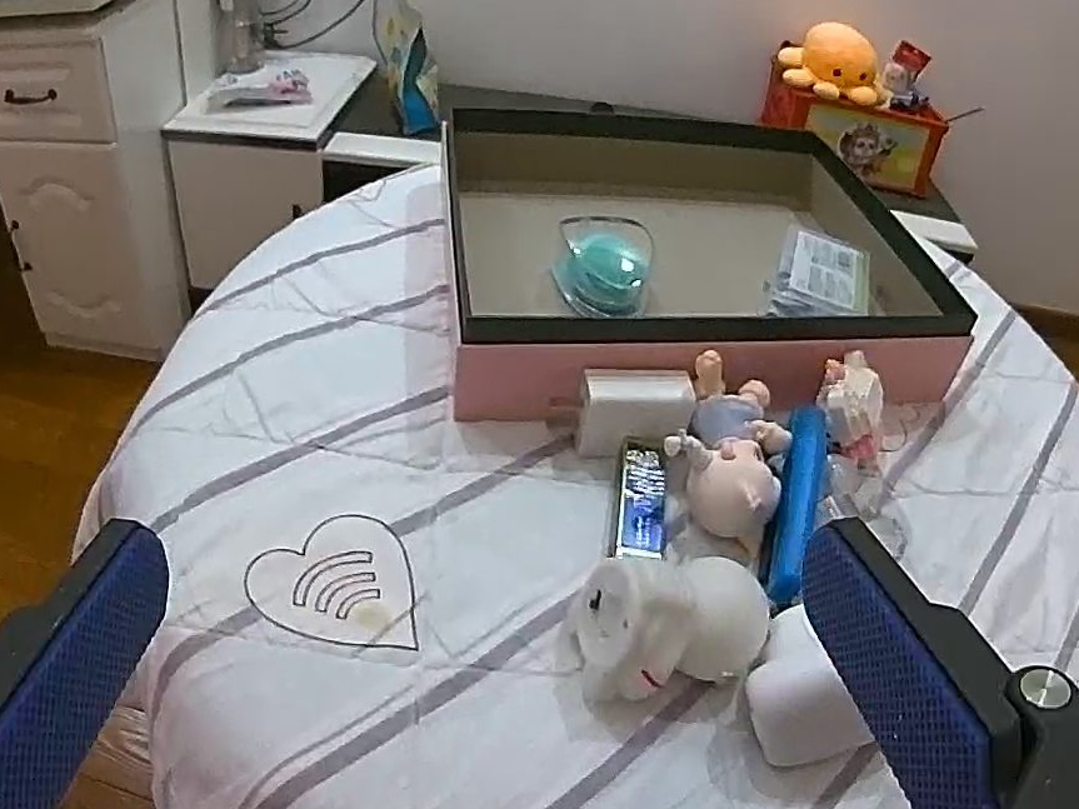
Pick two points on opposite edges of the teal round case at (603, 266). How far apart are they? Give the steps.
Physical size ≈ 5.4 cm
Edges: (553, 266), (650, 266)
Apparent size = 650 - 553 = 97 px
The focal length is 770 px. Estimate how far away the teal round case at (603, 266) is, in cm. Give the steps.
Depth = focal length · physical size / apparent size = 770 · 5.4 / 97 = 42.9 cm
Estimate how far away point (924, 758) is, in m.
0.065
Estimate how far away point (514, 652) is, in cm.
25.9
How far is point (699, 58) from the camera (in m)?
1.431
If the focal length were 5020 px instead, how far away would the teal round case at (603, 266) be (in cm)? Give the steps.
Depth = focal length · physical size / apparent size = 5020 · 5.4 / 97 = 279.5 cm
